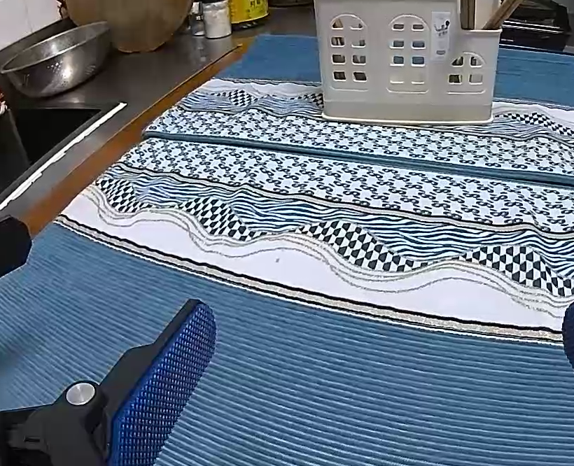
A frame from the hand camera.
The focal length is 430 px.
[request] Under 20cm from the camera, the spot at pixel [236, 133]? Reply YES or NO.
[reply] NO
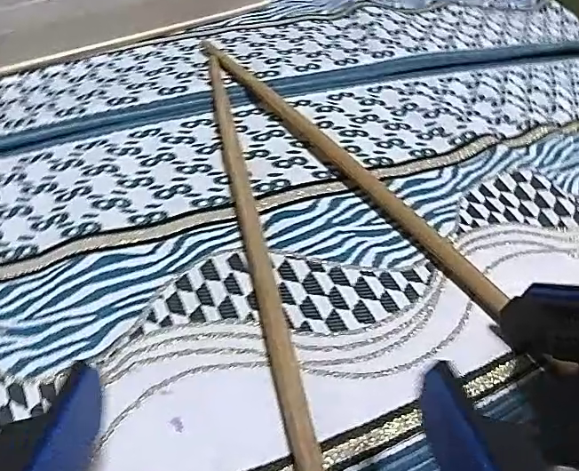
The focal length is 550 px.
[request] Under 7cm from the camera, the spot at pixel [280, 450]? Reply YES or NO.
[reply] NO
